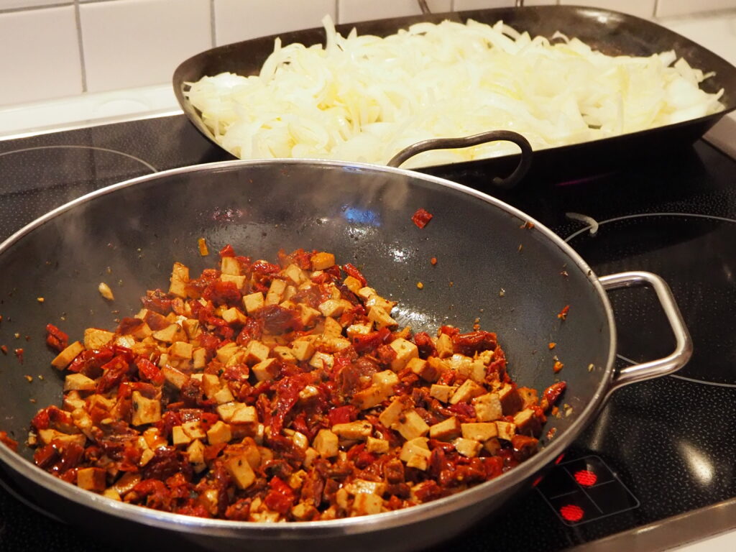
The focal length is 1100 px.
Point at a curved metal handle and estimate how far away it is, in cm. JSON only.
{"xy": [474, 142], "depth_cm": 79.9}
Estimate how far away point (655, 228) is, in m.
0.90
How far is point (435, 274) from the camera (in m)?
0.81
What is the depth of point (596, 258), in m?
0.86
